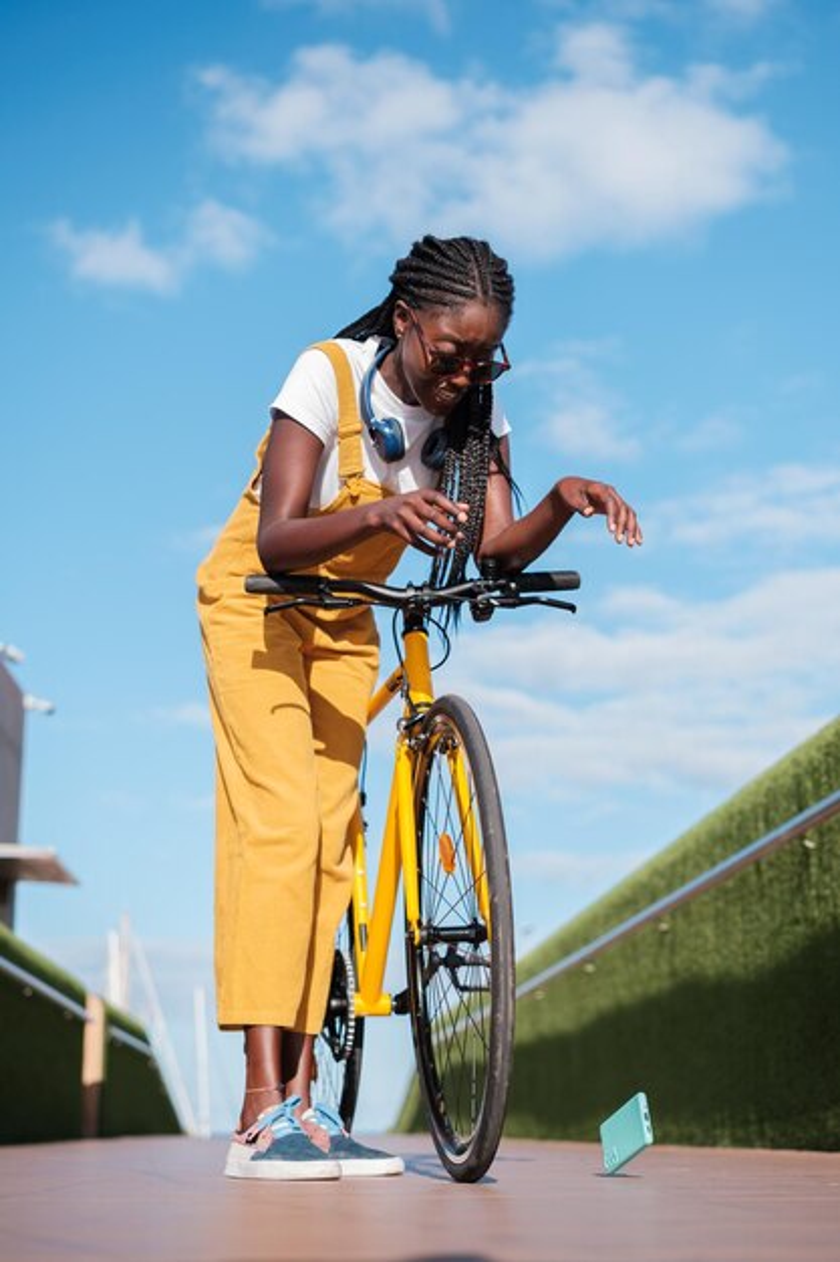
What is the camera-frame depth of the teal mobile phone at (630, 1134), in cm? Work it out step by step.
Opposite edges: (642, 1092), (608, 1175)
True size across the view: about 17.1 cm
Size in pixels = sqrt((642 - 608)^2 + (1175 - 1092)^2) = 90 px
Focal length: about 1690 px
Depth = focal length * true size / size in pixels = 1690 * 17.1 / 90 = 321.1 cm
